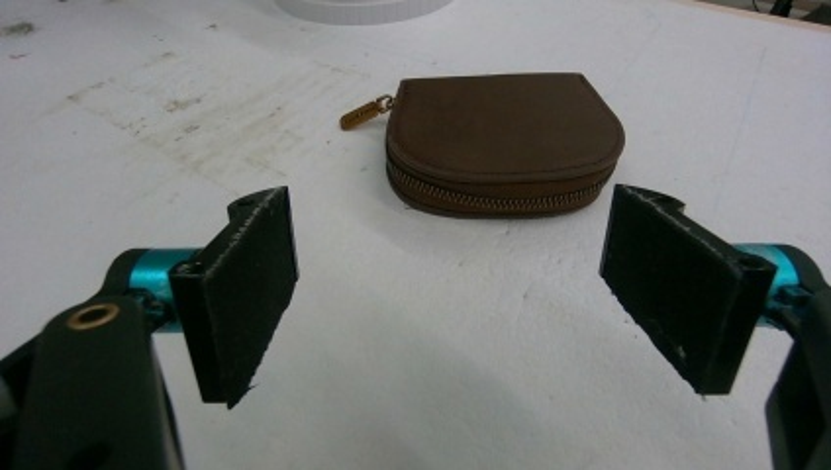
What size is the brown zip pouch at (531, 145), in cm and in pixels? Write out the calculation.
True size ≈ 10.2 cm
Endpoints: (387, 145), (622, 145)
Size in the image = 622 - 387 = 235 px
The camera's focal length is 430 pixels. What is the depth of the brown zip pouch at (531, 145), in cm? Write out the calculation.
Distance = focal length * true size / size in the image = 430 * 10.2 / 235 = 18.7 cm
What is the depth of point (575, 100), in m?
0.206
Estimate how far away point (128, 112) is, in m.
0.258
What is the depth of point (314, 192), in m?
0.206
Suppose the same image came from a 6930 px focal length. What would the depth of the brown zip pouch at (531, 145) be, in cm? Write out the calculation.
Distance = focal length * true size / size in the image = 6930 * 10.2 / 235 = 300.8 cm
